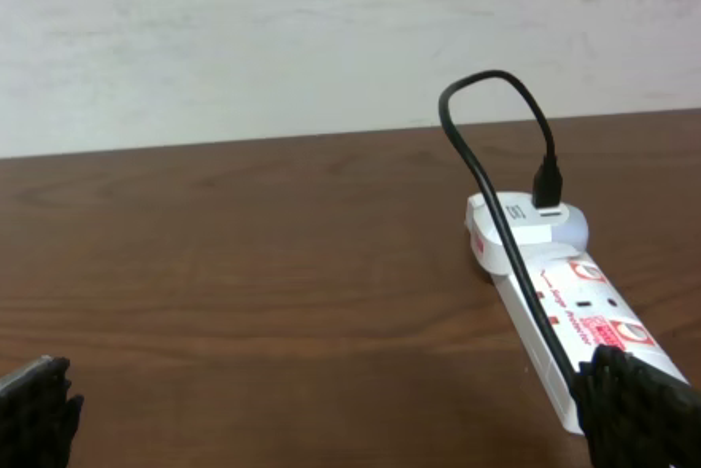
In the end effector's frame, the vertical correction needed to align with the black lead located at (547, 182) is 4.7 centimeters down.
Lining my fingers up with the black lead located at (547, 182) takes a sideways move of 14.9 centimeters right.
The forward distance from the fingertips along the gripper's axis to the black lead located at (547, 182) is 23.7 centimeters.
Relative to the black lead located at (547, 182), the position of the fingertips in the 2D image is lower.
